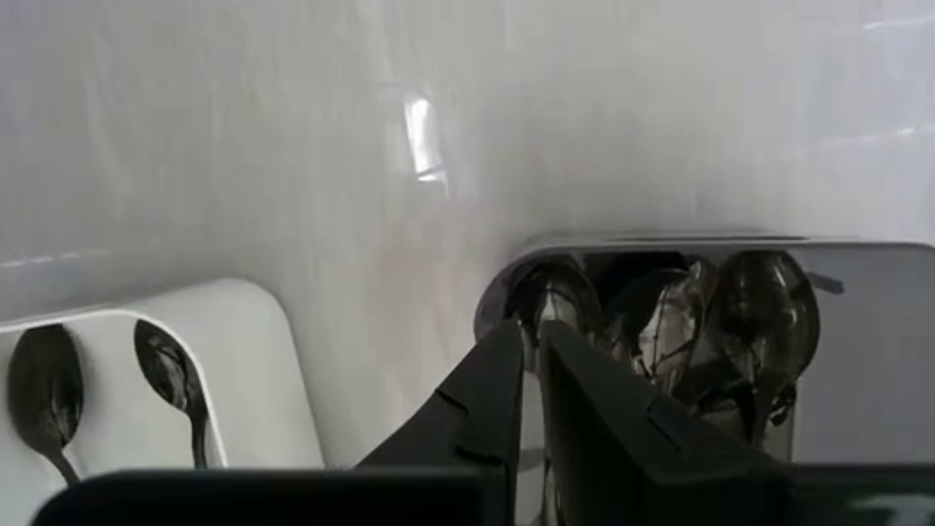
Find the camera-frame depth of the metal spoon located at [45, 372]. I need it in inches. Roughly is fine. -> About 9 inches.
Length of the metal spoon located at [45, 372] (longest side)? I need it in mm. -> Somewhere around 54 millimetres.
